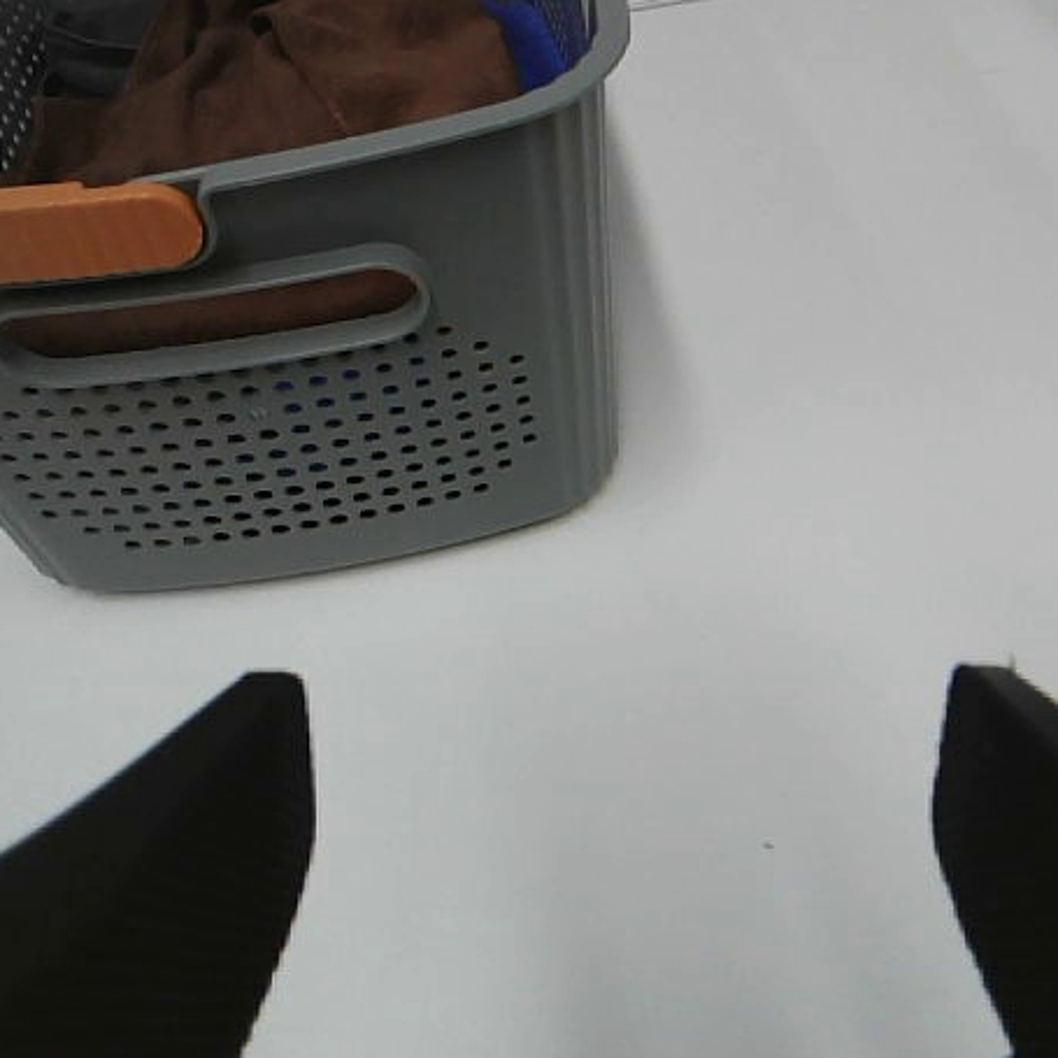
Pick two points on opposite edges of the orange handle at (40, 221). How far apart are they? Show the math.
Real size ≈ 2.4 cm
Edges: (38, 184), (44, 281)
Size in pixels = √((44 - 38)² + (281 - 184)²) = 97 px
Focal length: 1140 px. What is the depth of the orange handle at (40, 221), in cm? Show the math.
Depth = focal length × real size / size in pixels = 1140 × 2.4 / 97 = 28.2 cm
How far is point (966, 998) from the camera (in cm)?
33.4
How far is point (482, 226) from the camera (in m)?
0.323
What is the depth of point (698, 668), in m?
0.408
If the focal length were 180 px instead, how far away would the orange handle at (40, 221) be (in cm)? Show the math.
Depth = focal length × real size / size in pixels = 180 × 2.4 / 97 = 4.5 cm
